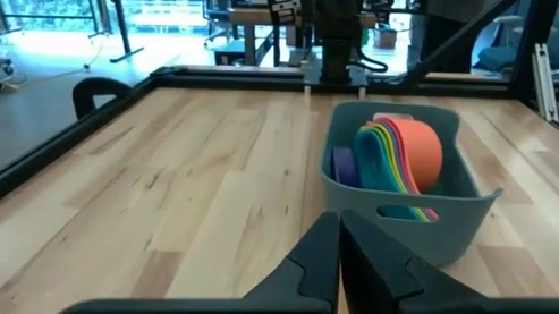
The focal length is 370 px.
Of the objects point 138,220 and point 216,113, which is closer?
point 138,220

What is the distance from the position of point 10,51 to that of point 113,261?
14.605ft

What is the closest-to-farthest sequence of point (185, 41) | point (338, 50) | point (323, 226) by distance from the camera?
point (323, 226) → point (338, 50) → point (185, 41)

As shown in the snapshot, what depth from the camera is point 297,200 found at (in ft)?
1.30

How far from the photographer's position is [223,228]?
1.153 ft

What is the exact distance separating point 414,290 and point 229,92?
68.0cm

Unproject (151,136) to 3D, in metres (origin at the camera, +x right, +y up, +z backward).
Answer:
(-0.177, 0.028, -0.523)

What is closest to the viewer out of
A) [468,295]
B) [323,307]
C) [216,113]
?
[323,307]

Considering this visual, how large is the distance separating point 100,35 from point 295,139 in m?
4.02

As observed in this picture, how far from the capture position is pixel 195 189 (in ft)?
1.34

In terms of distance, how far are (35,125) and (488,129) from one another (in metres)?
2.66

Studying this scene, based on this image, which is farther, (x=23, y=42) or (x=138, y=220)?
(x=23, y=42)

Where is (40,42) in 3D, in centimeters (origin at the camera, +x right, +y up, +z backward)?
(-250.7, 120.3, -400.5)

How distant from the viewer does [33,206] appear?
14.65 inches

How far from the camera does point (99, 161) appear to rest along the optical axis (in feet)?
1.49

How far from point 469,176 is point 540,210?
0.12 m

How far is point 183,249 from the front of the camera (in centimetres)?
32.4

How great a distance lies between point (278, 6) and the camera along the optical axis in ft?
1.85

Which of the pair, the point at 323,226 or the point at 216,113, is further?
the point at 216,113

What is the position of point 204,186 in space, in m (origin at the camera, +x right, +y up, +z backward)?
(-0.082, -0.033, -0.413)

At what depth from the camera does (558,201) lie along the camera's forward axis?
1.306ft

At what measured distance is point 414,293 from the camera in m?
0.06

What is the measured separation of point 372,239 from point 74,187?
402 mm
